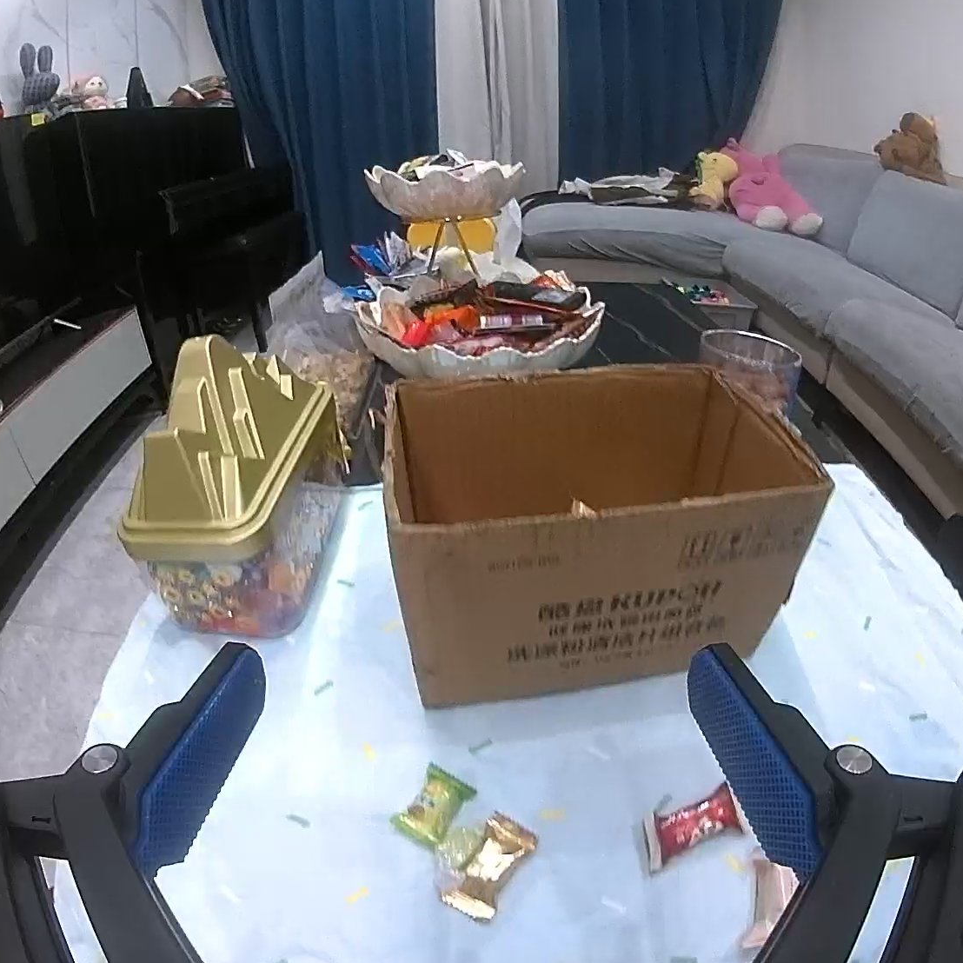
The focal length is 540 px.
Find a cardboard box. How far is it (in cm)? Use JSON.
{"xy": [523, 595], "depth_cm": 25.3}
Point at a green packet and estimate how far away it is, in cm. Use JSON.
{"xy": [427, 819], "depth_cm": 25.1}
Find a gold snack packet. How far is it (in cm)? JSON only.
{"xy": [508, 842], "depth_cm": 23.7}
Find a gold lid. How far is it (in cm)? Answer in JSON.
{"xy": [248, 422], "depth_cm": 34.4}
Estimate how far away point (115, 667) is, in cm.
32.9
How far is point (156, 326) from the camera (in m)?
1.493
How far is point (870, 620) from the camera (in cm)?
33.8
